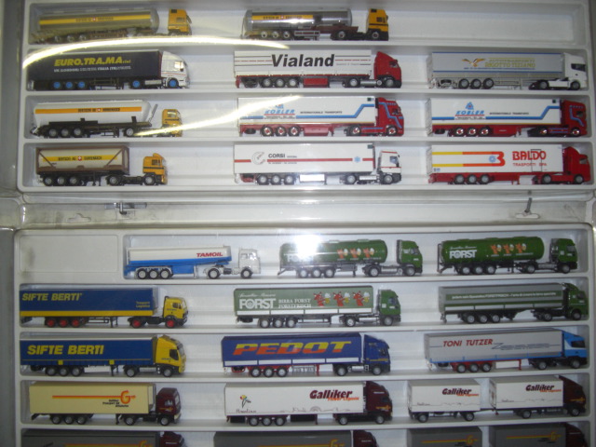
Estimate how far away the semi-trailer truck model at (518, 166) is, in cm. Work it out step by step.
Opposite edges: (427, 164), (591, 165)
Actual size ≈ 19.2 cm
Apparent size = √((591 − 427)² + (165 − 164)²) = 164 px
Focal length ≈ 640 px
Distance = focal length × actual size / apparent size = 640 × 19.2 / 164 = 74.9 cm
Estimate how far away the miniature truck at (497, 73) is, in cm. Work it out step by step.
Opposite edges: (427, 69), (587, 71)
Actual size ≈ 18.8 cm
Apparent size = √((587 − 427)² + (71 − 69)²) = 160 px
Distance = focal length × actual size / apparent size = 640 × 18.8 / 160 = 75.2 cm
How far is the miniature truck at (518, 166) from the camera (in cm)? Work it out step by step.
Opposite edges: (427, 164), (590, 164)
Actual size ≈ 19.1 cm
Apparent size = 590 − 427 = 163 px
Distance = focal length × actual size / apparent size = 640 × 19.1 / 163 = 75.0 cm
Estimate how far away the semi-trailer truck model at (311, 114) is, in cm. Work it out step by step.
Opposite edges: (239, 118), (404, 118)
Actual size ≈ 19.2 cm
Apparent size = 404 − 239 = 165 px
Distance = focal length × actual size / apparent size = 640 × 19.2 / 165 = 74.5 cm
